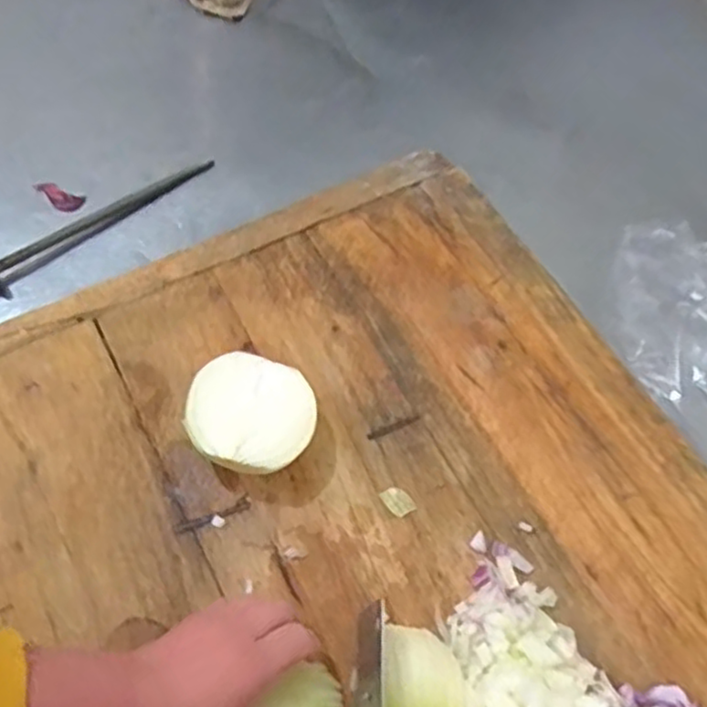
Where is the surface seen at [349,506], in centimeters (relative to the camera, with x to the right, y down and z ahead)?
(-0.5, 12.0, 54.4)

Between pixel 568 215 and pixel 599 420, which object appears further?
pixel 568 215

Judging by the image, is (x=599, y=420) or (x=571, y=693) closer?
(x=571, y=693)

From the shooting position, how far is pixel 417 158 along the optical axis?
0.699 metres

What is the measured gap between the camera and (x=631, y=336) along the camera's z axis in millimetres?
649

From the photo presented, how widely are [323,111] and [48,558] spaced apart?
603 mm

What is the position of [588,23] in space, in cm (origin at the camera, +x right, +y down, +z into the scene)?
(28.5, -40.8, 91.1)

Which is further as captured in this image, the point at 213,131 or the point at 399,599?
the point at 213,131

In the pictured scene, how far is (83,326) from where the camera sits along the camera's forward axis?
586 mm

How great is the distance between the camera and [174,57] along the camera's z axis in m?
0.857

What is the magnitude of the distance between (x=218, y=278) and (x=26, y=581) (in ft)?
0.972

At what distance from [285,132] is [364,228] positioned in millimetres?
254

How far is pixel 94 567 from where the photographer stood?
0.497 m

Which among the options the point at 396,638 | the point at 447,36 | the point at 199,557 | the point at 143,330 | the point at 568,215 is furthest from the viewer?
the point at 447,36

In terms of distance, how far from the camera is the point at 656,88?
0.891 meters

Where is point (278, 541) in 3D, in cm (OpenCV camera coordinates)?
(-5.9, 14.4, 52.6)

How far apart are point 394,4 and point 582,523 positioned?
689 millimetres

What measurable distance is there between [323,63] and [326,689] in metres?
0.708

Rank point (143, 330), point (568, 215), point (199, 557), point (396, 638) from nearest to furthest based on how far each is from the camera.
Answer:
point (396, 638) < point (199, 557) < point (143, 330) < point (568, 215)

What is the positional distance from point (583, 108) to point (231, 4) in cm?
45.1

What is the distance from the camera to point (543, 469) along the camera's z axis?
57.1 centimetres

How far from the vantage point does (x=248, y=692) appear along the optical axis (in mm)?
409

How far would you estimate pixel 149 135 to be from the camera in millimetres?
804
